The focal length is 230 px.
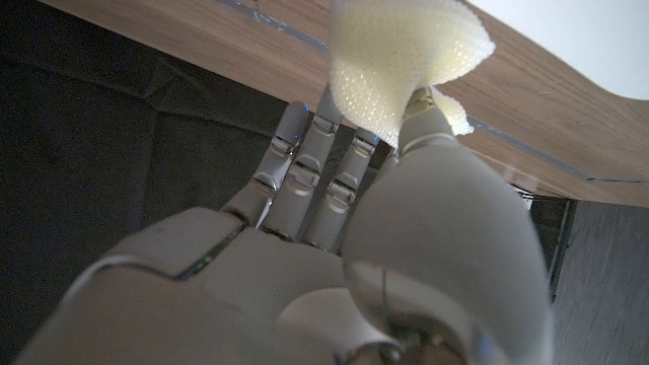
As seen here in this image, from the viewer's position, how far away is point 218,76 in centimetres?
47.4

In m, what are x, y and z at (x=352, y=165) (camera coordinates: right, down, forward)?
(0.013, -0.013, 0.124)

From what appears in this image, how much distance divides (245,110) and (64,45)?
0.327 m

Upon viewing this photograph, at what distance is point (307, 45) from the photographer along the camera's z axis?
27.1cm

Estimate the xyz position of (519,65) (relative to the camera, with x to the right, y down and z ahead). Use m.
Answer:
(0.173, -0.105, 0.204)

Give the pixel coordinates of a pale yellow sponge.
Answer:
(400, 56)

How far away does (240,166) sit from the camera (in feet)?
1.645

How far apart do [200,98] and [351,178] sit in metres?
0.479

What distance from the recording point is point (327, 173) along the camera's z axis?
1.798ft

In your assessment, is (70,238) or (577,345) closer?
(70,238)

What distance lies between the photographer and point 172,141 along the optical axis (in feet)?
1.531

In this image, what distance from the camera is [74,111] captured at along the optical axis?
42.6 centimetres

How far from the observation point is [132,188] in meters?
0.458

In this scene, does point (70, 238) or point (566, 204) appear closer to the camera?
point (70, 238)

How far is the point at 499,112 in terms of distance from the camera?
0.291 metres

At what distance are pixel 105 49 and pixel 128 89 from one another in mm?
74

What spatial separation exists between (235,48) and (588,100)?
425mm

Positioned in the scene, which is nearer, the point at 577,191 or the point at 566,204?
the point at 577,191
